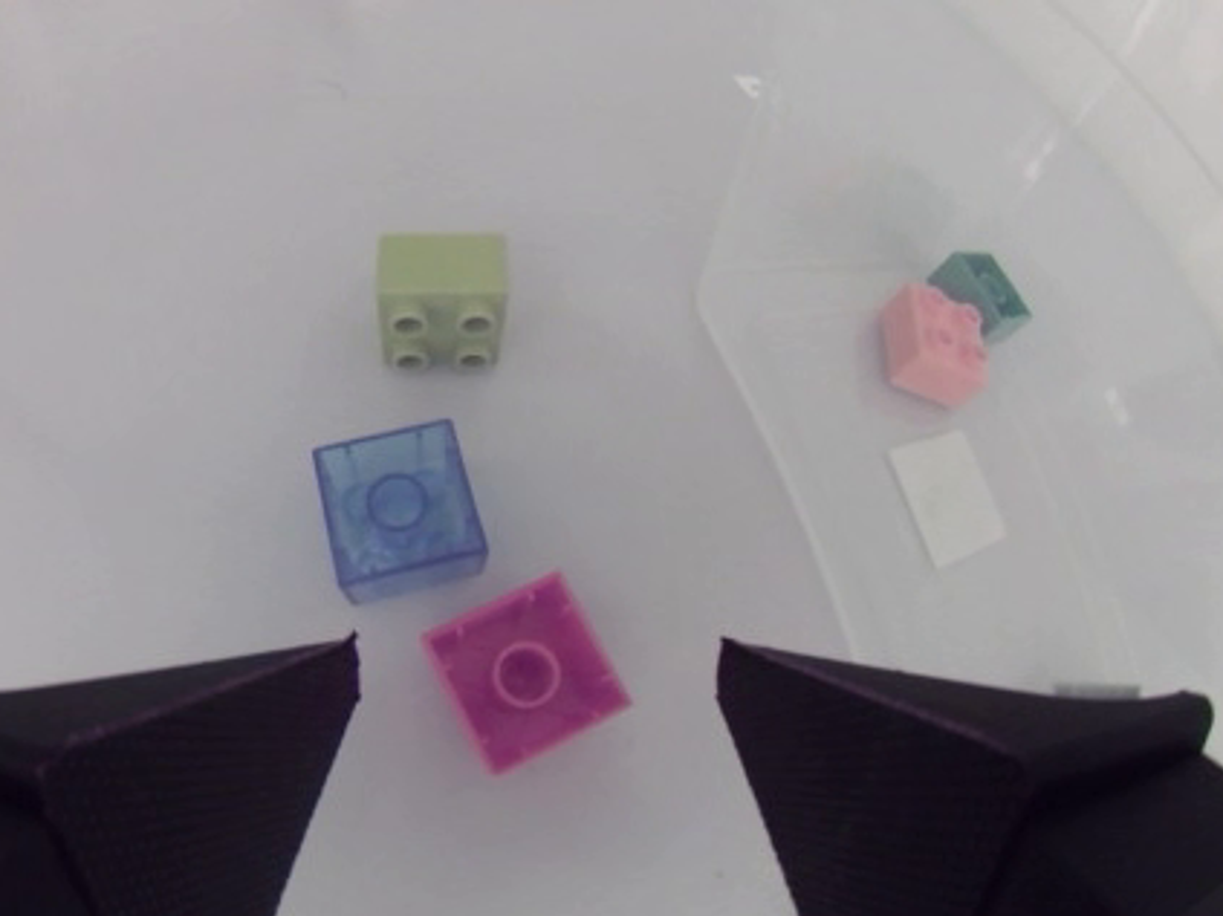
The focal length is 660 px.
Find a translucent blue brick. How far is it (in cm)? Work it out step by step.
Position in the image: (409, 544)
Opposite edges: (327, 528), (471, 495)
Size in pixels = sqrt((471 - 327)**2 + (528 - 495)**2) = 148 px
Real size ~ 3.1 cm
Distance from the camera = focal length * real size / size in pixels = 660 * 3.1 / 148 = 13.8 cm
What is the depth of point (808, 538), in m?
0.170
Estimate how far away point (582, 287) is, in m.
0.191
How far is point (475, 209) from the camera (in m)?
0.198
